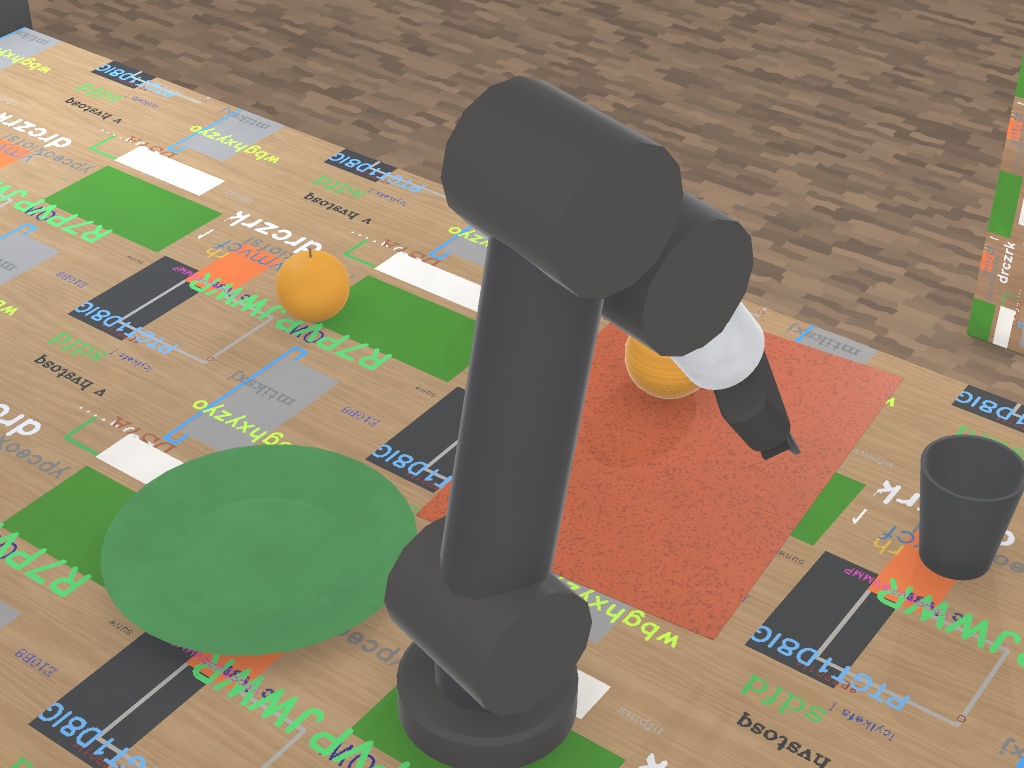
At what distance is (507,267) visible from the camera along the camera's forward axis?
39.68 inches

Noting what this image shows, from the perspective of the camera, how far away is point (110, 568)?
4.325 ft

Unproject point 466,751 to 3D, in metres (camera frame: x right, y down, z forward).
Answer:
(-0.031, 0.253, 1.163)

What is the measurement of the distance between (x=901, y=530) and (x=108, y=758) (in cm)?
65.2

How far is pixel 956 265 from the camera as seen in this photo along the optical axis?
298.9cm

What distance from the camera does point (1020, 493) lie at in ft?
4.223

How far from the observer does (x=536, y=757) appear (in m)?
1.180

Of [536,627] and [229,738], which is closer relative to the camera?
[536,627]

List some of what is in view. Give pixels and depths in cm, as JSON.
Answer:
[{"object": "cup", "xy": [960, 521], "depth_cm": 129.5}]

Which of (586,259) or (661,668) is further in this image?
(661,668)

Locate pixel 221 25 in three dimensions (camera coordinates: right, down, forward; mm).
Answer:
(-649, -801, 3771)

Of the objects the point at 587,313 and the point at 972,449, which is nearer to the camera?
the point at 587,313

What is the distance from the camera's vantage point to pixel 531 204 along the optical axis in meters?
0.961

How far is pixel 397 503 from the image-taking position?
54.47 inches

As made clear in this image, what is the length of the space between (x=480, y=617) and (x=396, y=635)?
0.190 meters

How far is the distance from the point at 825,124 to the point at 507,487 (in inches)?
98.16

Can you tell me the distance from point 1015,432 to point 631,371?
1.127ft

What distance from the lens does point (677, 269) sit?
3.488 ft
